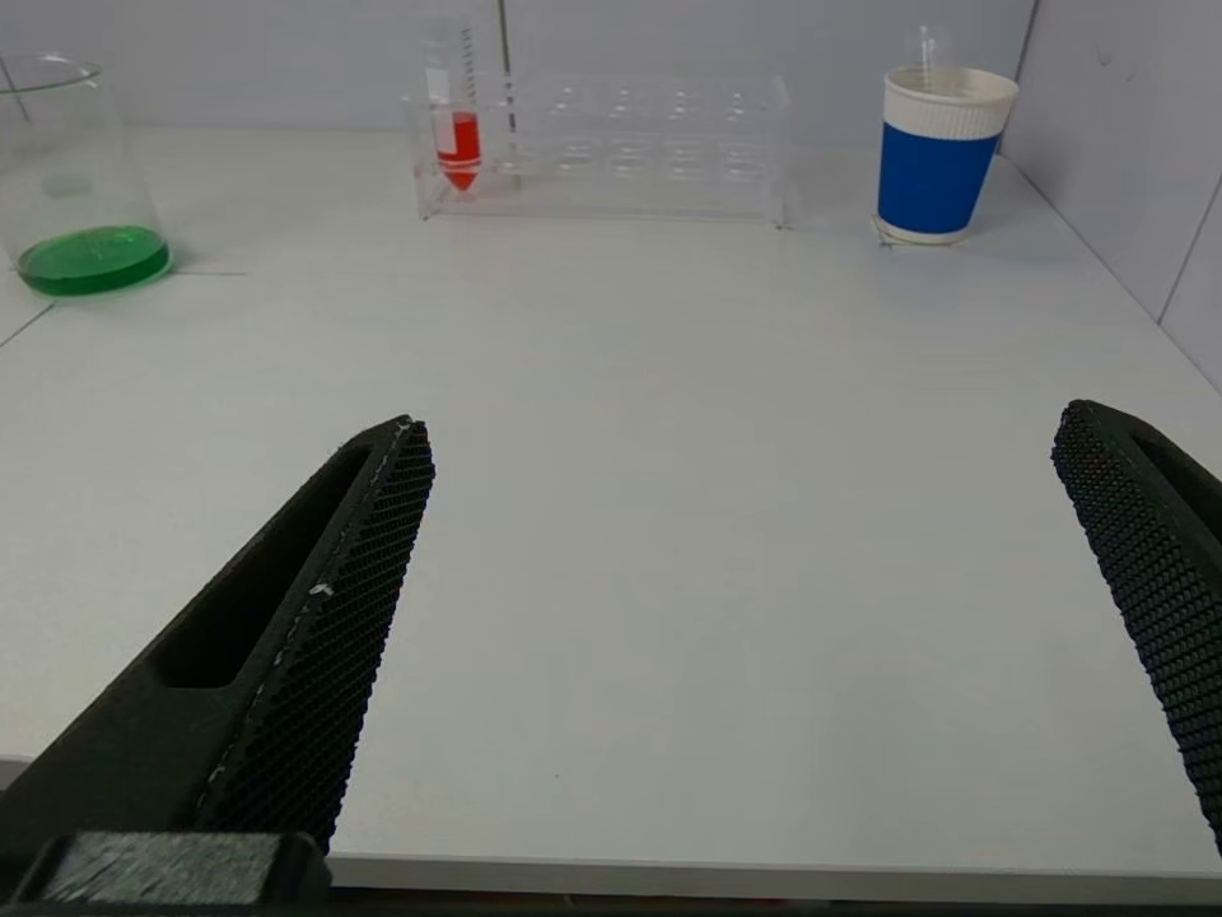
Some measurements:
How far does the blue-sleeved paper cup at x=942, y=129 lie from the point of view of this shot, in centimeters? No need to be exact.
47 cm.
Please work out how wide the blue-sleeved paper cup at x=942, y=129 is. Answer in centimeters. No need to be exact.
6 cm.
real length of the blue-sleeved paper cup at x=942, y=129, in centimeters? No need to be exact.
9 cm.
